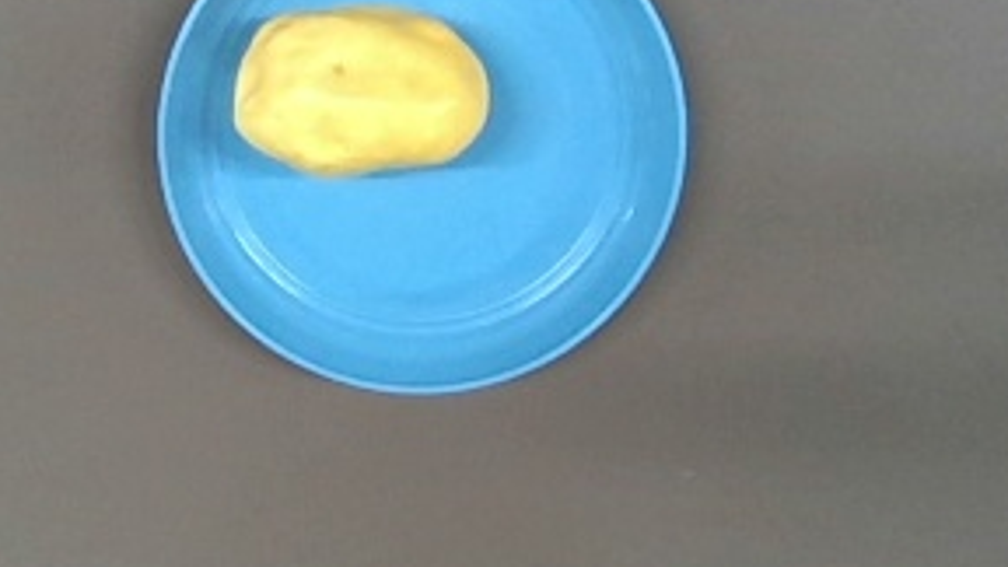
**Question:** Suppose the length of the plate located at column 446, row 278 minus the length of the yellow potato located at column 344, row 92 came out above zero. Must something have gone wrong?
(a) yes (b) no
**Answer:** (b) no

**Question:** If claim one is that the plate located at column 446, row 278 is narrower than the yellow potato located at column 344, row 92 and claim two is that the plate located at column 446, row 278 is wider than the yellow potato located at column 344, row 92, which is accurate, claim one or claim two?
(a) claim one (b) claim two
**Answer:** (b) claim two

